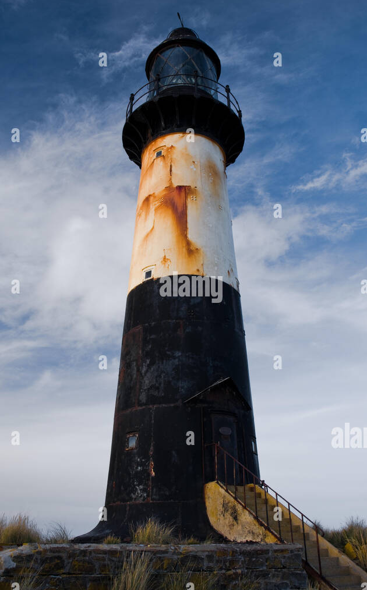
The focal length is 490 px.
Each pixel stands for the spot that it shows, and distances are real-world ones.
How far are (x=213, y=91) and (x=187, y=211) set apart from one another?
5.17m

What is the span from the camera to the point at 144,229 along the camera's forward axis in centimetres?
1494

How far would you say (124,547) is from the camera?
21.9ft

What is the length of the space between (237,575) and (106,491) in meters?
6.22

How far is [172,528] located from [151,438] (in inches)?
87.0

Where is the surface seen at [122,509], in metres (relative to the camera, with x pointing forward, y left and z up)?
(11.65, 1.49, -5.21)

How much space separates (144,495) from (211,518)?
5.59 ft

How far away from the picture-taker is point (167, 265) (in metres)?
13.9

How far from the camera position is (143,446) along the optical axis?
39.1 feet

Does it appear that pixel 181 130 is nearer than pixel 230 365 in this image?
No

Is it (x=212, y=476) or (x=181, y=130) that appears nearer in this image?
(x=212, y=476)

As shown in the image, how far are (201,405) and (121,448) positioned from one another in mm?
2430

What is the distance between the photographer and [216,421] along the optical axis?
12.0 m

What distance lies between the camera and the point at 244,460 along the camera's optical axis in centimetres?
1237

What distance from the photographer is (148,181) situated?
1562 centimetres

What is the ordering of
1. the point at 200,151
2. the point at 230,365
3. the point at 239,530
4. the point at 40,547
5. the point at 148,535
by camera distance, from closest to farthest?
1. the point at 40,547
2. the point at 148,535
3. the point at 239,530
4. the point at 230,365
5. the point at 200,151

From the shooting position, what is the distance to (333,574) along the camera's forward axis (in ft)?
29.4

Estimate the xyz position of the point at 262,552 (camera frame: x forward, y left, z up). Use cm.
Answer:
(760, -126, -411)

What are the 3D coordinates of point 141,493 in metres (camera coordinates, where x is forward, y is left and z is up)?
(11.43, 0.99, -4.73)

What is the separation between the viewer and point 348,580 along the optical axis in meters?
8.75

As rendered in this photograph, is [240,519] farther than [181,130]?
No

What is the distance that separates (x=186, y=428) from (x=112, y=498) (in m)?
2.68

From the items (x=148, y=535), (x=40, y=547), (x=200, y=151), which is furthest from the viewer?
(x=200, y=151)
